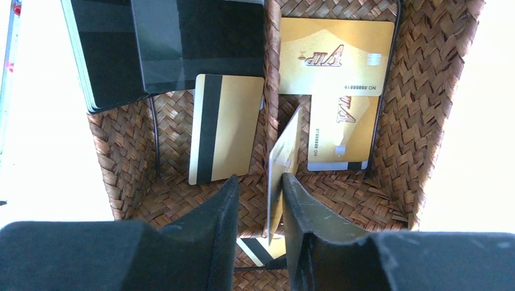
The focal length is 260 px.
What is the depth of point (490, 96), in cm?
22.0
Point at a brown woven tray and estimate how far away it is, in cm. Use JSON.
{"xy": [379, 201], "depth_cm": 20.4}
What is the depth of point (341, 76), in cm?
20.4
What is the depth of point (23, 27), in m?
0.188
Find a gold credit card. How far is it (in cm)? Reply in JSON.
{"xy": [228, 94], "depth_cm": 19.1}
